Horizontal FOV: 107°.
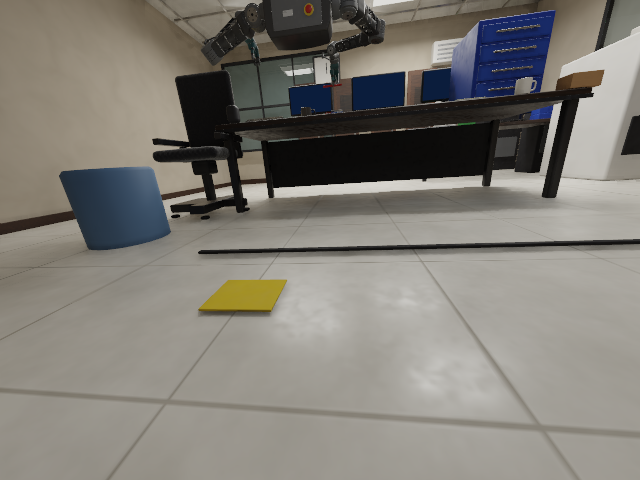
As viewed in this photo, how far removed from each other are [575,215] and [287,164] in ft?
8.418

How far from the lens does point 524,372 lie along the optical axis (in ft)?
1.408

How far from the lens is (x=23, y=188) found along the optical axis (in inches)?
85.63

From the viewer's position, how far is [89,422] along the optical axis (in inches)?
15.65

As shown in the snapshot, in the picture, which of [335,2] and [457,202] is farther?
[457,202]

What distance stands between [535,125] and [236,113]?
13.983 ft

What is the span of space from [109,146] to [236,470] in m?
3.955

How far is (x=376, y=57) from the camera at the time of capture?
4.878m

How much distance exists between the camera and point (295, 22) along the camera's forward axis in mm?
1167

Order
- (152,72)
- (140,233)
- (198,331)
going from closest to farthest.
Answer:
(198,331) < (140,233) < (152,72)

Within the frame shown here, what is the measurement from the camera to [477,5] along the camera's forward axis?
4.290 m

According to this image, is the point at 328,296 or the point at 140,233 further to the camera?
the point at 140,233

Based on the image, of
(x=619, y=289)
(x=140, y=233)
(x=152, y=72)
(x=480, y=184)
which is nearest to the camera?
(x=619, y=289)

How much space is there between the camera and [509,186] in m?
2.561

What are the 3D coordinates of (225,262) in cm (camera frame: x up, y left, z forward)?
(-9.9, 41.7, 104.1)

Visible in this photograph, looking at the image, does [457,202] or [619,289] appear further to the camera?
[457,202]

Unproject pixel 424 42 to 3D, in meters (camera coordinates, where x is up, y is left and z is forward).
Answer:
(3.941, -2.085, 4.707)

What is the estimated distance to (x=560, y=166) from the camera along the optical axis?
1.753 meters

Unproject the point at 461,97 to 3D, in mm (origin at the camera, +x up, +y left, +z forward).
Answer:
(1219, -1211, 2019)

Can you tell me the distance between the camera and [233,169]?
2.050 m

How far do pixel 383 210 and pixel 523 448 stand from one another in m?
1.621

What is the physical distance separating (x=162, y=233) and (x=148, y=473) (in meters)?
1.487

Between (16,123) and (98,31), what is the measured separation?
1.656m
